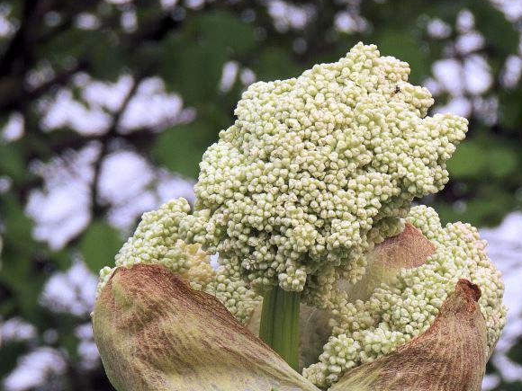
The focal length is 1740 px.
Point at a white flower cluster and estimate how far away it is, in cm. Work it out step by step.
Location: (320, 172)
Edges: (221, 254), (424, 89)
Span in the image = √((424 − 221)² + (254 − 89)²) = 262 px
True span ≈ 13.6 cm
Distance from the camera = focal length × true span / span in the image = 1740 × 13.6 / 262 = 90.3 cm
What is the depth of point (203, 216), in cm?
92.0
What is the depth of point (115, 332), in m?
0.902
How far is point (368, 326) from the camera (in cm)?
93.6
